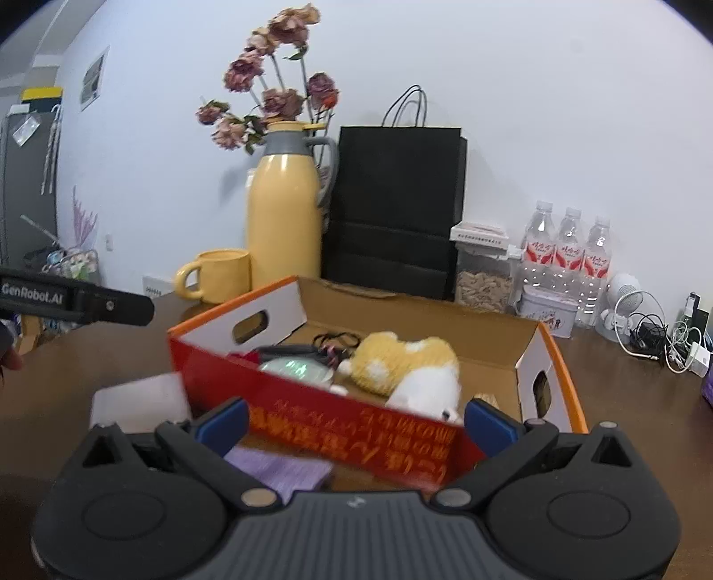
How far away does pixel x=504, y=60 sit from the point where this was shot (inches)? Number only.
18.6
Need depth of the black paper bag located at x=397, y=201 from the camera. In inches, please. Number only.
22.8
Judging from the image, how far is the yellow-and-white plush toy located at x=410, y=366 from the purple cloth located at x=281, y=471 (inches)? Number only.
5.5
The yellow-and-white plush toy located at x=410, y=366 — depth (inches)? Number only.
11.1
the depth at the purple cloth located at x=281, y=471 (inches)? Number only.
8.0
